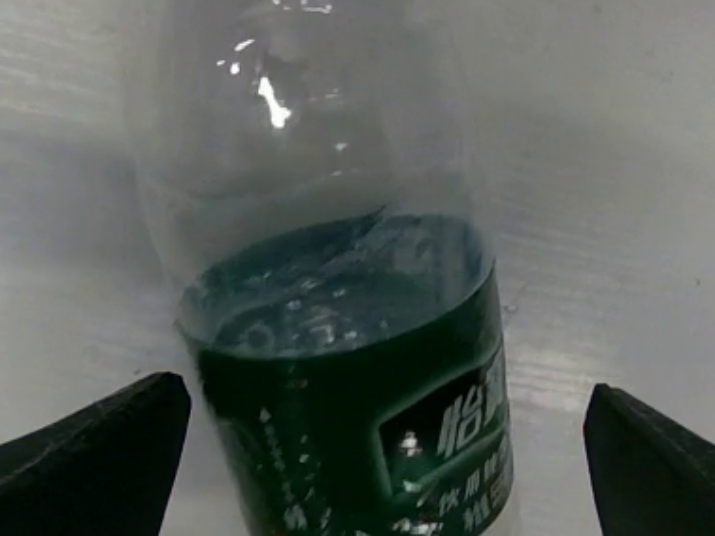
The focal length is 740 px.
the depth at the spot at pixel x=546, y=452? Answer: Around 21.7 cm
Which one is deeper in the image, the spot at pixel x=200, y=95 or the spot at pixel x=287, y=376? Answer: The spot at pixel x=200, y=95
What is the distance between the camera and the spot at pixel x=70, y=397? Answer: Around 18.3 cm
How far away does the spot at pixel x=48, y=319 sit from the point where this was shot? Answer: Around 17.5 cm
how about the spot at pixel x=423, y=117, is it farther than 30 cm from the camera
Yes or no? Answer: No
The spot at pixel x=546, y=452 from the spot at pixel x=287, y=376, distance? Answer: Around 12.0 cm
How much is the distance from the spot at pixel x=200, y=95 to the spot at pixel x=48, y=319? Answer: Around 6.3 cm
